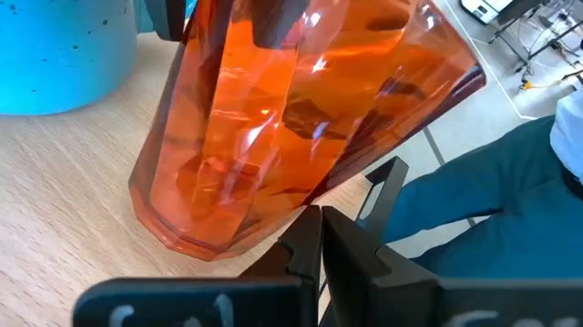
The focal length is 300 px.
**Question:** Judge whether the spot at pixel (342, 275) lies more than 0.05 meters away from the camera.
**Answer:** yes

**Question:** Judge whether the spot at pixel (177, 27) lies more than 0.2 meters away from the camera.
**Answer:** no

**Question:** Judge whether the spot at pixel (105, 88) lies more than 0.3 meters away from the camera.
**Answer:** no

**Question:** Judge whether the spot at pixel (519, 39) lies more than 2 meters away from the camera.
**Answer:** yes

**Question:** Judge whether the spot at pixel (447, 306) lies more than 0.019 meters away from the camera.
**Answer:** yes

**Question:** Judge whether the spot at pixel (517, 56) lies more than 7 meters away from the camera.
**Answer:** no

